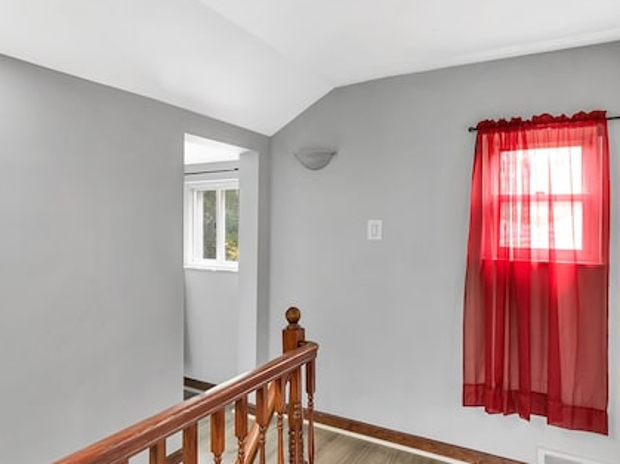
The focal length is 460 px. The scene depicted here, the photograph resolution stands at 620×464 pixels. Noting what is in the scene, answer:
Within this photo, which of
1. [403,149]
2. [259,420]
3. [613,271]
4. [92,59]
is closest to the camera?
[259,420]

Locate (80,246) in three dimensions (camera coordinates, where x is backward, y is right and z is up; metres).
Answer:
(-2.12, -1.11, -0.07)

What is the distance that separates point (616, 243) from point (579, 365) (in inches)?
26.4

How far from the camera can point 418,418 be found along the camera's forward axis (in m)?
3.03

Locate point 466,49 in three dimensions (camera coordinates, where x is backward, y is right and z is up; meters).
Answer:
(-2.68, 0.87, 1.03)

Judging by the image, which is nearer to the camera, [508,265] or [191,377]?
[508,265]

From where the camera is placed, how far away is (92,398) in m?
2.18

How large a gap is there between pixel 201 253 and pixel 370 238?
1999 millimetres

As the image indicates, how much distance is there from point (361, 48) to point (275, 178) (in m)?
1.23

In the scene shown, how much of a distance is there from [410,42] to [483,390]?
2.02m

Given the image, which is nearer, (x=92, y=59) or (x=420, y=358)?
(x=92, y=59)

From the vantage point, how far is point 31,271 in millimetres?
1901

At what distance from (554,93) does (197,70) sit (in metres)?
1.98

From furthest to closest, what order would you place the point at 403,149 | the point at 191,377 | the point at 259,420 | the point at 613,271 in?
the point at 191,377 → the point at 403,149 → the point at 613,271 → the point at 259,420

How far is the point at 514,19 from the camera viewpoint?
2.32 metres

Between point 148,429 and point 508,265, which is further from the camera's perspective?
point 508,265

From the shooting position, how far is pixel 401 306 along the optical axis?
121 inches

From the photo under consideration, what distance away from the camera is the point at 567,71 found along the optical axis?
2.66m

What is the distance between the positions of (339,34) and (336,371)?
7.21 ft

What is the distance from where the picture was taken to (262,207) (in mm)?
3478

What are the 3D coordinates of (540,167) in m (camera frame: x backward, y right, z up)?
(-2.67, 1.25, 0.36)

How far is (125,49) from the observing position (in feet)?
6.77

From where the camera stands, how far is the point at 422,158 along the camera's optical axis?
119 inches
